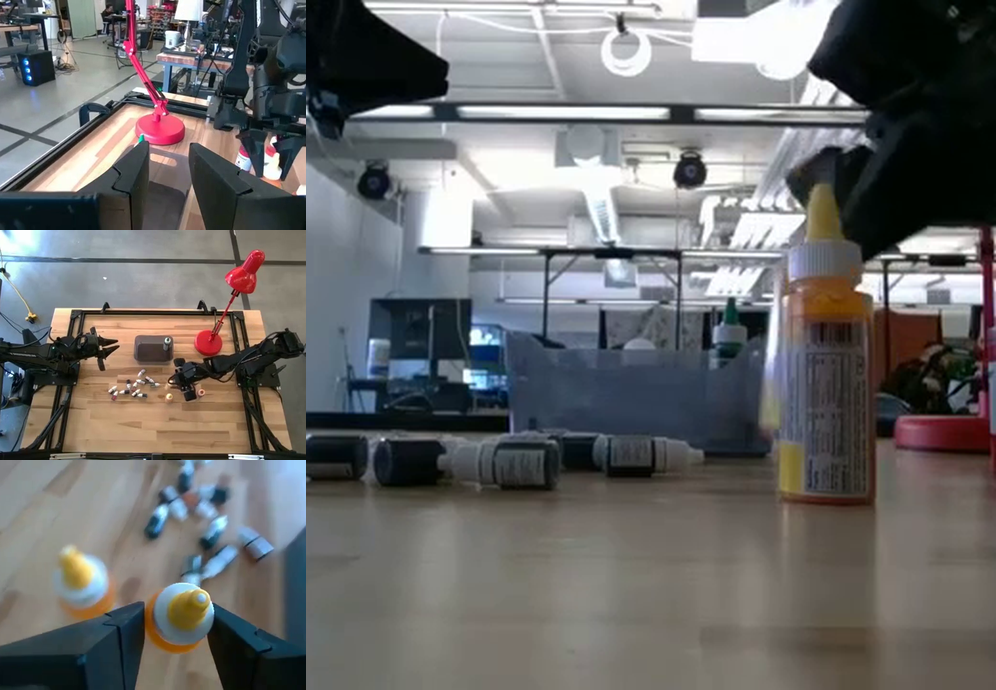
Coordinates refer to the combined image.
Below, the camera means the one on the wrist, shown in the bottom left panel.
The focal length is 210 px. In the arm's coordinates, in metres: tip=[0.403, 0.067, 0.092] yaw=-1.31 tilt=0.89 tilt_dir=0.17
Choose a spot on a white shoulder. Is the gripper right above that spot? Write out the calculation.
White shoulder: at (168, 625)
Spot straight below the gripper: (178, 610)
Gap right in the picture ≈ -0.007 m
Gap up in the picture ≈ -0.012 m
Picture right, in the arm's axes = (cos(yaw), sin(yaw)) = (cos(-1.31), sin(-1.31)) = (0.258, -0.966)
Picture up, in the arm's axes = (-sin(yaw), cos(yaw)) = (0.966, 0.258)
Move = gap right × picture right + gap up × picture up = -0.007 × (0.258, -0.966) + (-0.012) × (0.966, 0.258) = (-0.013, 0.004) m
Target = tip + move = (0.403, 0.067) + (-0.013, 0.004) = (0.390, 0.071) m
Length of the move = √((-0.013)² + 0.004²) = 0.014 m
Lined up (within 0.02 m)? 0.014 < 0.02, so yes
